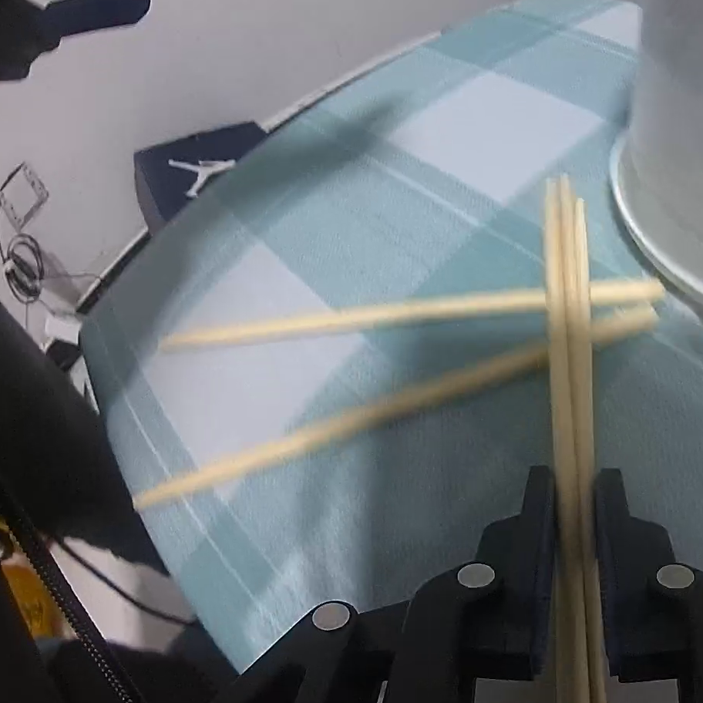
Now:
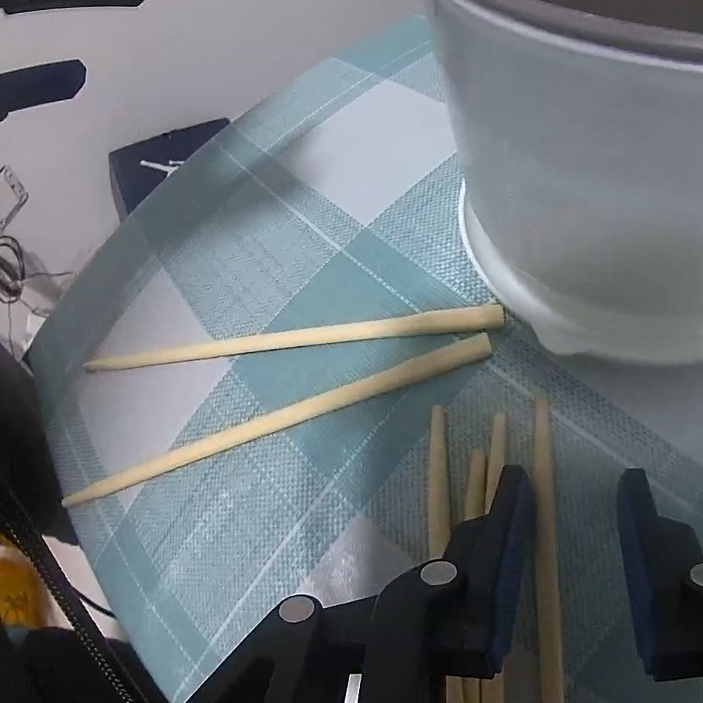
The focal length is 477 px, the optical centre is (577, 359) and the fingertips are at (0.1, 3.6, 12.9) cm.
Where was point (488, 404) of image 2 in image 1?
[659, 372]
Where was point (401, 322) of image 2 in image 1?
[564, 293]
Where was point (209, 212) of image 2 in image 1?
[308, 186]
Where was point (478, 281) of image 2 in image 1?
[632, 257]
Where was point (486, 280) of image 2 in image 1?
[649, 252]
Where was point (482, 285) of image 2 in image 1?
[638, 260]
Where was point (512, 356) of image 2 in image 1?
[676, 328]
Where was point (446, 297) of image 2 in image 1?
[599, 272]
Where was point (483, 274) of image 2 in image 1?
[647, 247]
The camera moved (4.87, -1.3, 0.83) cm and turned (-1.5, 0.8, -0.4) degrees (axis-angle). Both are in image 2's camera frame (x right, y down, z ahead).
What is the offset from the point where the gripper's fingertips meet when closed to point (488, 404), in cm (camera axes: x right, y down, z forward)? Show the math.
Match in image 1: (659, 372)
Lens distortion: small
Without the rotation = (659, 372) rotated by (1.5, -0.8, 0.4) degrees = (652, 360)
Shift in x = 652 - 488 = 164 px
Pixels from centre = 652 - 577 = 75 px
Depth = (focal length * move right - pixels from centre * move ahead) / shift = (477 * 4.87 - 75 * 0.83) / 164 = (2322.99 - 62.25) / 164 = 2260.74 / 164 = 13.8 cm
Right of the camera = (x - centre x) * depth / focal length = (488 - 577) * 13.8 / 477 = -2.6 cm
Down from the camera = (y - centre y) * depth / focal length = (404 - 359) * 13.8 / 477 = 1.3 cm
Offset = (right, down, depth) - fingertips = (-2.6, 1.3, 13.8) - (0.1, 3.6, 12.9) = (-2.7, -2.3, 0.9) cm
Between the fingers? no
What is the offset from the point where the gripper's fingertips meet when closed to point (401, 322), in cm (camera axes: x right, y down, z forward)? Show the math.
Match in image 1: (564, 293)
Lens distortion: small
Without the rotation = (564, 293) rotated by (1.5, -0.8, 0.4) degrees = (558, 280)
Shift in x = 558 - 401 = 157 px
Pixels from centre = 558 - 577 = -19 px
Depth = (focal length * move right - pixels from centre * move ahead) / shift = (477 * 4.87 - (-19) * 0.83) / 157 = (2322.99 - (-15.77)) / 157 = 2338.76 / 157 = 14.9 cm
Right of the camera ~ -5.8 cm
Down from the camera ~ -1.2 cm
Offset = (right, down, depth) - fingertips = (-5.8, -1.2, 14.9) - (0.1, 3.6, 12.9) = (-5.9, -4.8, 2.0) cm
Between the fingers? no
